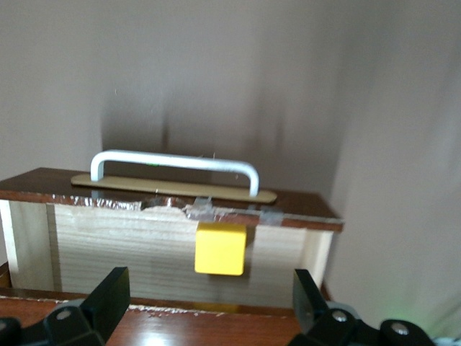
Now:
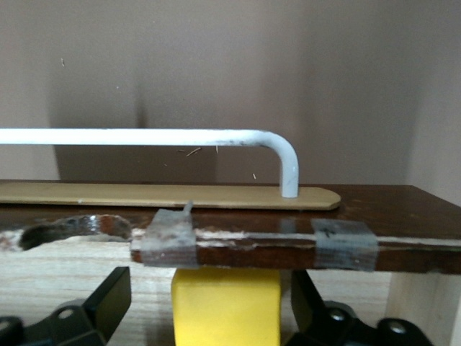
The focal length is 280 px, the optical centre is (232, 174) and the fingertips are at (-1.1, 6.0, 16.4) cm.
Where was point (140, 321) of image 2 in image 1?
[167, 257]
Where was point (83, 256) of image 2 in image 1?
[139, 218]
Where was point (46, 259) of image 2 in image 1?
[118, 218]
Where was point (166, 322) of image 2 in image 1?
[182, 258]
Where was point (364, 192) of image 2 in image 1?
[291, 195]
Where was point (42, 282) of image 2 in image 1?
[114, 232]
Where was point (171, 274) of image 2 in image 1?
[189, 230]
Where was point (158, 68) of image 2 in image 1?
[180, 102]
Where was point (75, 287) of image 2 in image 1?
[132, 236]
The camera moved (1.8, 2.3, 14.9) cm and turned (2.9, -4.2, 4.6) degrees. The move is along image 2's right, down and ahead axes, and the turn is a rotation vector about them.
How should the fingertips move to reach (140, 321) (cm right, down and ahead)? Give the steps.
Match in image 1: (167, 257)
Lens distortion: small
Without the rotation = (167, 257) rotated by (-2.9, 4.2, -4.6) degrees = (195, 276)
Disparity in x = 195 - 140 = 55 px
Pixels from centre = 195 - 232 = -37 px
Depth = (focal length × move right - pixels from centre × move ahead) / disparity = (280 × 1.8 - (-37) × 14.9) / 55 = (504 - (-551.3)) / 55 = 1055.3 / 55 = 19.2 cm
Right of the camera ≈ -6.4 cm
Down from the camera ≈ 10.2 cm
Offset = (right, down, depth) - fingertips = (-6.4, 10.2, 19.2) - (-1.1, 6.0, 16.4) = (-5.3, 4.2, 2.8) cm
Would the fingertips close on that exact spot? no
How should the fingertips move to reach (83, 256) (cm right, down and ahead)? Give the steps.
Match in image 1: (139, 218)
Lens distortion: small
Without the rotation = (139, 218) rotated by (-2.9, 4.2, -4.6) degrees = (165, 238)
Disparity in x = 165 - 83 = 82 px
Pixels from centre = 165 - 232 = -67 px
Depth = (focal length × move right - pixels from centre × move ahead) / disparity = (280 × 1.8 - (-67) × 14.9) / 82 = (504 - (-998.3)) / 82 = 1502.3 / 82 = 18.3 cm
Right of the camera ≈ -9.9 cm
Down from the camera ≈ 5.4 cm
Offset = (right, down, depth) - fingertips = (-9.9, 5.4, 18.3) - (-1.1, 6.0, 16.4) = (-8.8, -0.6, 1.9) cm
Would the fingertips close on that exact spot? no
